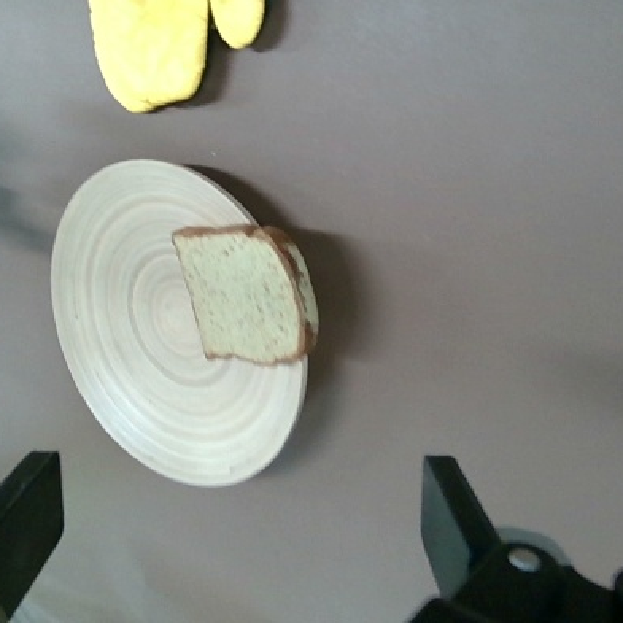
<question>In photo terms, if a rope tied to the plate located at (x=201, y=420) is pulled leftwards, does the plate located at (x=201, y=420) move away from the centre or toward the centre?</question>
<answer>away from the centre</answer>
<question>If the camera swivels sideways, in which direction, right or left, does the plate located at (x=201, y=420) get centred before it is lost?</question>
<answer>left</answer>
